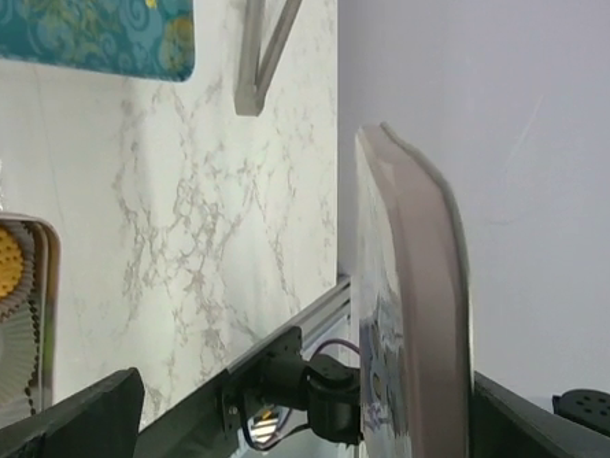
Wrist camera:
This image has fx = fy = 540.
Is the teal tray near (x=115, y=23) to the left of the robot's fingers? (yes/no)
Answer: Yes.
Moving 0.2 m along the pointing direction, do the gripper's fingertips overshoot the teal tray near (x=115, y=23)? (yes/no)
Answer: No.
